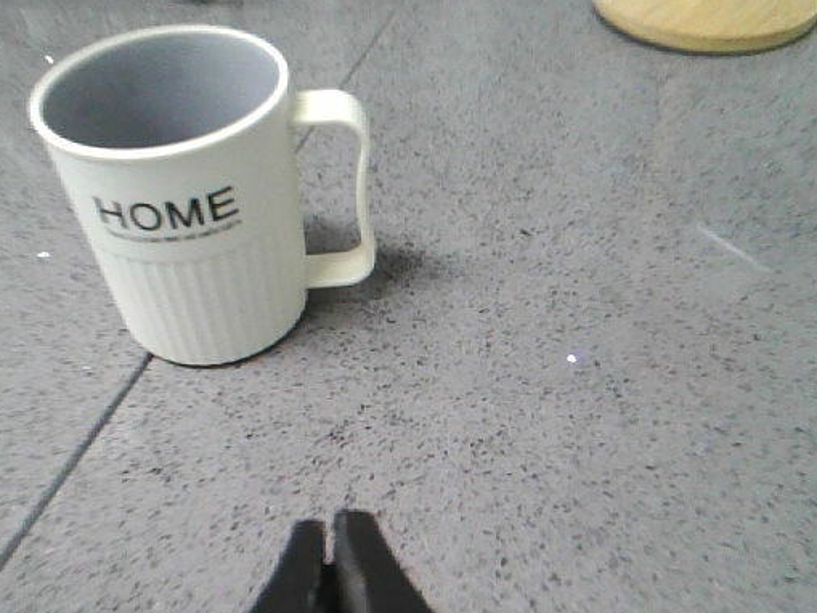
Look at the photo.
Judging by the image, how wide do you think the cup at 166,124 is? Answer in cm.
10.1 centimetres
